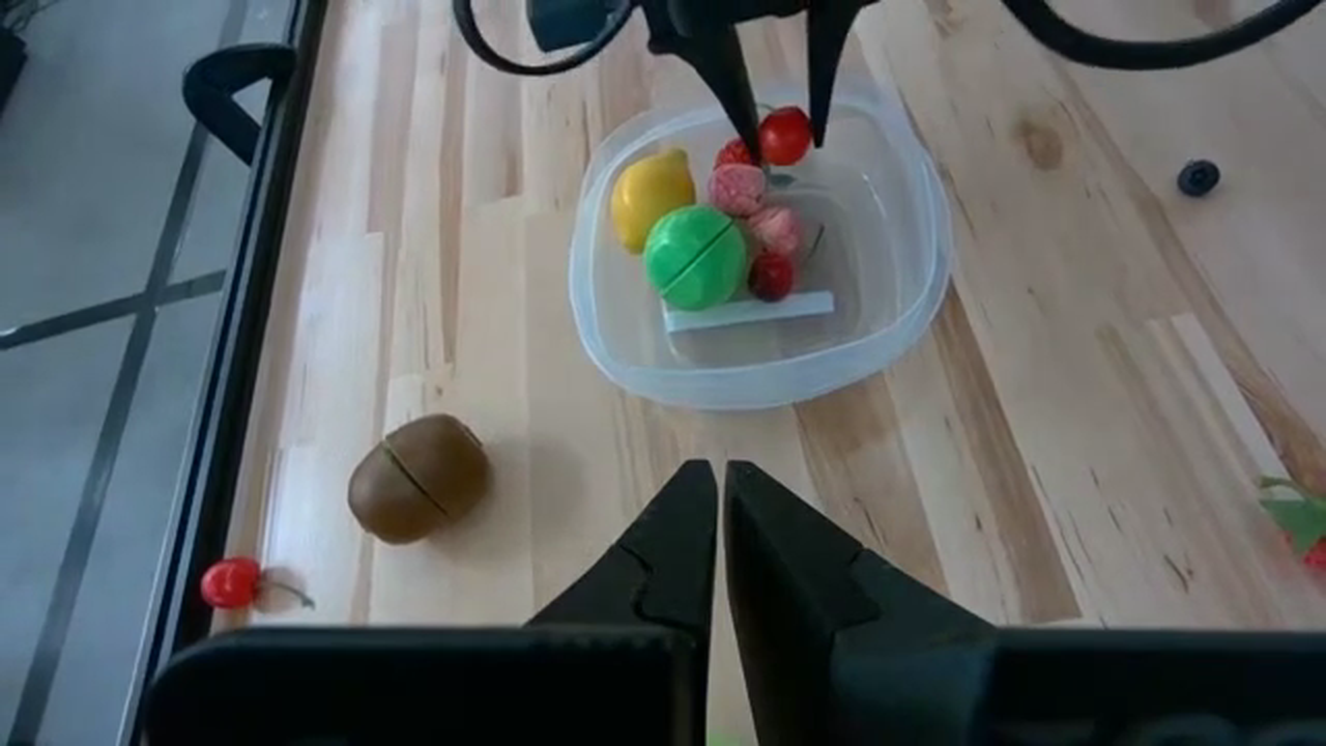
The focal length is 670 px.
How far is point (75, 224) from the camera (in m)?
2.06
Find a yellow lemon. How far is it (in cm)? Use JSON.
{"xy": [655, 187], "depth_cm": 34.5}
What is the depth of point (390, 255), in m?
0.42
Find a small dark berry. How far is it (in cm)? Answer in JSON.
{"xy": [1198, 177], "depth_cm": 30.0}
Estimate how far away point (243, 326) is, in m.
0.41
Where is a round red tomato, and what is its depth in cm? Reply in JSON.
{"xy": [784, 127], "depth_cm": 32.0}
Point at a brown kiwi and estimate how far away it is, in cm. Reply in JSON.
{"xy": [421, 475], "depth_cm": 30.0}
